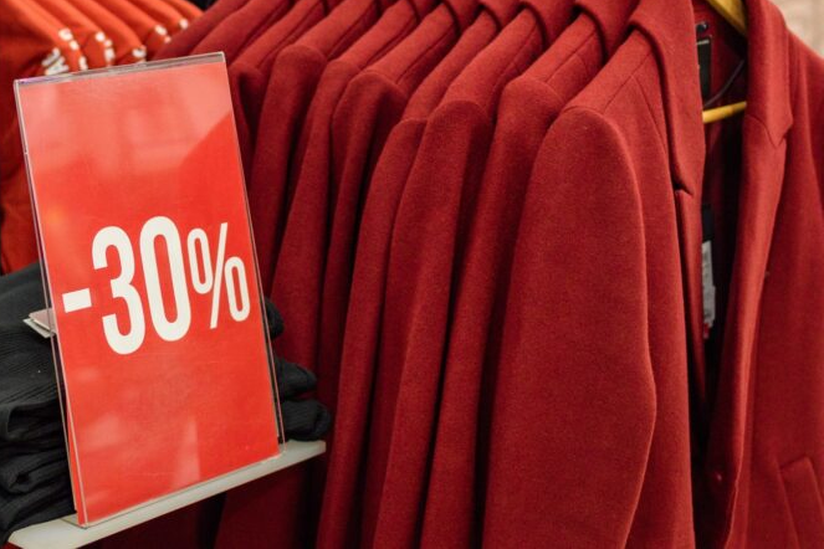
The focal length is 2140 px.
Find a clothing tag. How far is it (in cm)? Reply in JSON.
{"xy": [707, 273], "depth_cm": 173.3}
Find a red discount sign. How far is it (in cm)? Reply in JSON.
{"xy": [149, 281], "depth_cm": 158.9}
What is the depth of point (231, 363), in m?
1.620
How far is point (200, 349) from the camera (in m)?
1.606
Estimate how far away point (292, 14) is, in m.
1.827
